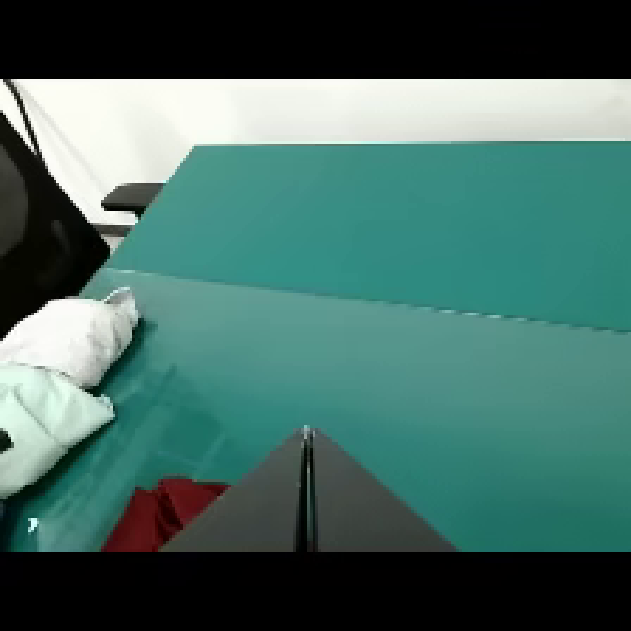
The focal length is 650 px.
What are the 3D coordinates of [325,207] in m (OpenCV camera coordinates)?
(0.082, -0.229, 1.027)

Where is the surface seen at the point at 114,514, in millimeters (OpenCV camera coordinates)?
(-195, 200, 790)

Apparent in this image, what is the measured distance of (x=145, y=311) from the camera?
103.4 centimetres

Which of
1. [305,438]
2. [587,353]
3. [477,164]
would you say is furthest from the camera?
[477,164]

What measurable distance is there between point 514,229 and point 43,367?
672 mm

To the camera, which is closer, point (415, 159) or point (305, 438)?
point (305, 438)

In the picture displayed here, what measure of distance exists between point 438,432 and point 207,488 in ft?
0.879

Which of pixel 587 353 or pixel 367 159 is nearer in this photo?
pixel 587 353

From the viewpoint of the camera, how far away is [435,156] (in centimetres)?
100.1

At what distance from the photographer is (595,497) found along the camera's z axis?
0.580 meters

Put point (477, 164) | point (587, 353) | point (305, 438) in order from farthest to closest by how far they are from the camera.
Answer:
point (477, 164) > point (587, 353) > point (305, 438)

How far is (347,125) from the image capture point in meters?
1.222

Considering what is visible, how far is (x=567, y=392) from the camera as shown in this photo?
0.657 metres

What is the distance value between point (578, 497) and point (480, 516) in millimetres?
88

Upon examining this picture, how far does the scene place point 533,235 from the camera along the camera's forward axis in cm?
81.6

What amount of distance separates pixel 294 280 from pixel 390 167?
260mm

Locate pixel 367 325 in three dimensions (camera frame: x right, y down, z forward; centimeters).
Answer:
(12.0, -3.3, 82.5)

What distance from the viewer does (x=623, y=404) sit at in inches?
24.68

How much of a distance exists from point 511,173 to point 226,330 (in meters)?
0.458

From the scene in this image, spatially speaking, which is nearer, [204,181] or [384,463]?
[384,463]

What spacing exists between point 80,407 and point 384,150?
63.1 cm

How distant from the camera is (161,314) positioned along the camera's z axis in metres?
1.013

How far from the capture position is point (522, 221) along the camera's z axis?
0.840 meters
